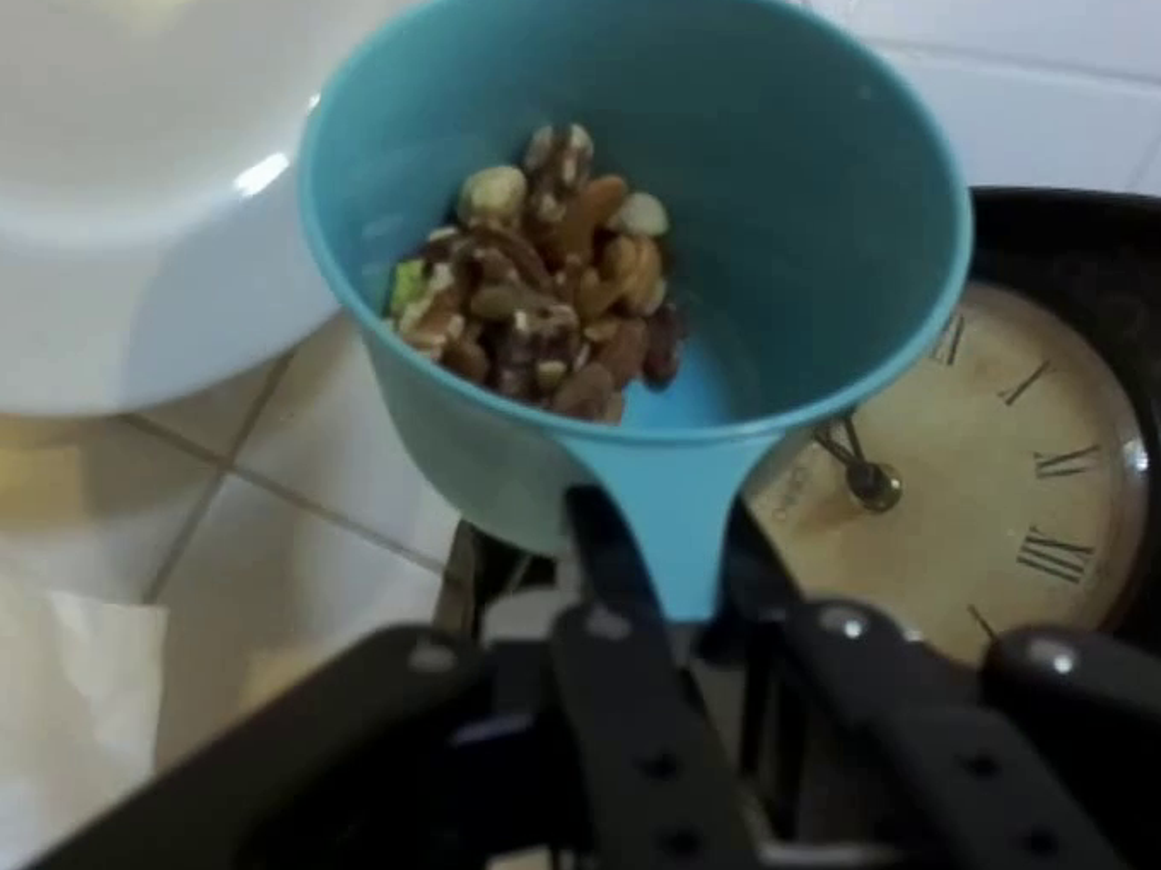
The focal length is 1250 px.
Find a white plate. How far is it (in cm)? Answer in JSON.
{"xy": [21, 307], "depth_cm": 24.8}
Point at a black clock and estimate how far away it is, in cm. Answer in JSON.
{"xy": [977, 495], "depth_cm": 30.8}
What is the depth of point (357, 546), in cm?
37.1
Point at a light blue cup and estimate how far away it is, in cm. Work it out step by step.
Pixel: (806, 152)
Opposite edges: (420, 470), (797, 7)
Size in pixels = √((797 − 420)² + (470 − 7)²) = 597 px
Real size ≈ 9.4 cm
Depth = focal length × real size ÷ size in pixels = 1250 × 9.4 ÷ 597 = 19.7 cm
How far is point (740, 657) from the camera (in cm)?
14.0
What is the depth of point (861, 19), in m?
0.43
